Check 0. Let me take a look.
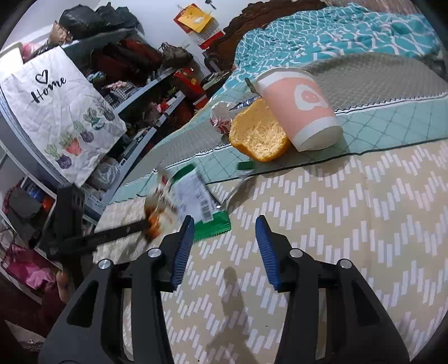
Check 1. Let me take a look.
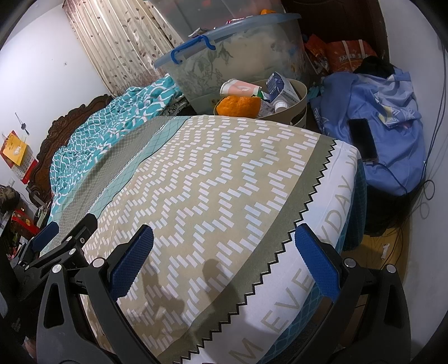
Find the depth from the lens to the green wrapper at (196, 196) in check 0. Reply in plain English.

The camera is 20.0 cm from the green wrapper at (196, 196) in check 0.

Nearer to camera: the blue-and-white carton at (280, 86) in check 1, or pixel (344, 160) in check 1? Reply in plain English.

Going with pixel (344, 160) in check 1.

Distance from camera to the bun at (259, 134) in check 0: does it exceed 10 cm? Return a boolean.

True

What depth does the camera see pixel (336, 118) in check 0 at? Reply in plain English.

That's 13.1 cm.

